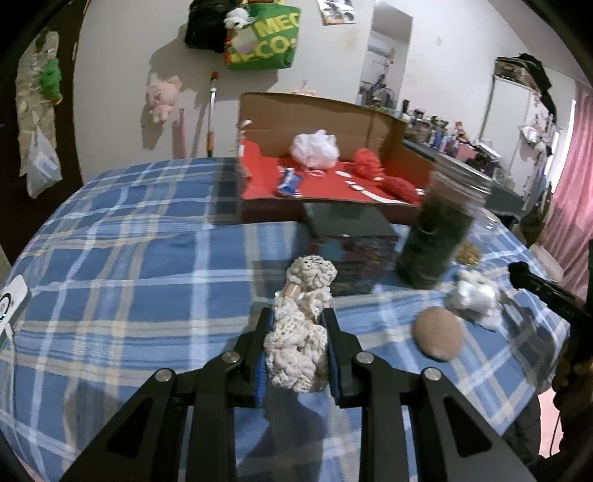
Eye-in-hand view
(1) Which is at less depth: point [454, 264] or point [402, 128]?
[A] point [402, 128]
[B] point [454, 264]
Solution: B
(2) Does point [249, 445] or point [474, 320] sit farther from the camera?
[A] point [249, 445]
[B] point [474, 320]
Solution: B
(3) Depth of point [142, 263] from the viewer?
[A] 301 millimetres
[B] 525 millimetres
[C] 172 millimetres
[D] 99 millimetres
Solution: C
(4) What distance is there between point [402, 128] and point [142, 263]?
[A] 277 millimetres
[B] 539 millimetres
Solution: B
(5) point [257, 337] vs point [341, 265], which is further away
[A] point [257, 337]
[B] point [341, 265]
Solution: B
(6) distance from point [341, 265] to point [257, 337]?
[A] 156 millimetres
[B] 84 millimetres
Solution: B
